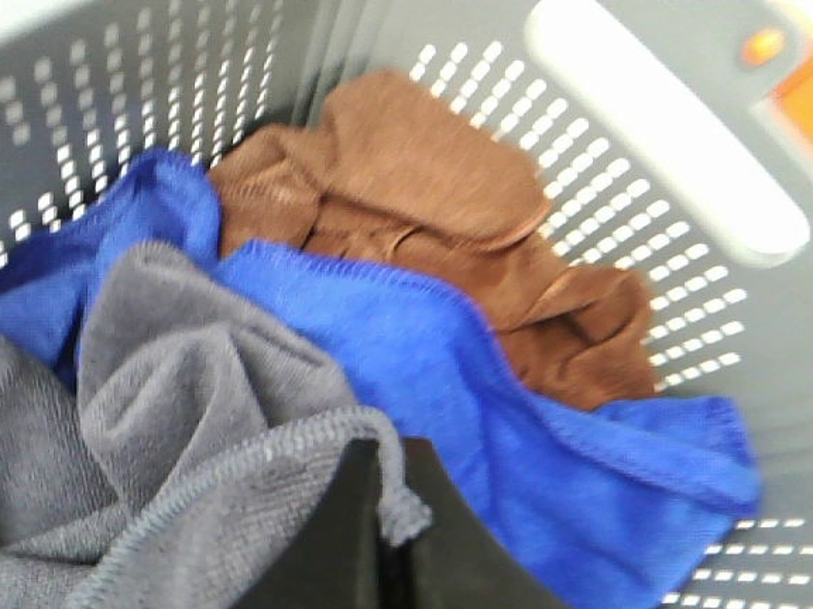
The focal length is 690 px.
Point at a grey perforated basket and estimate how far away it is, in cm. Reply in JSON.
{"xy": [50, 102], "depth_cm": 19.0}
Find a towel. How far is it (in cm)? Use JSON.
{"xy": [607, 501], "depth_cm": 24.4}
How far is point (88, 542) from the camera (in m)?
0.202
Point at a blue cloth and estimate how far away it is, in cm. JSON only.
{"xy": [37, 302], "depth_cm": 23.6}
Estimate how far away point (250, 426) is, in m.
0.209
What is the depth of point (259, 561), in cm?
14.9
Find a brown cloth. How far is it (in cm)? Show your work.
Pixel: (397, 183)
Opposite edges: (249, 138), (648, 311)
Apparent size = sqrt((648 - 249)^2 + (311 - 138)^2) = 435 px
True size ≈ 17.3 cm
Depth = focal length * true size / apparent size = 690 * 17.3 / 435 = 27.4 cm
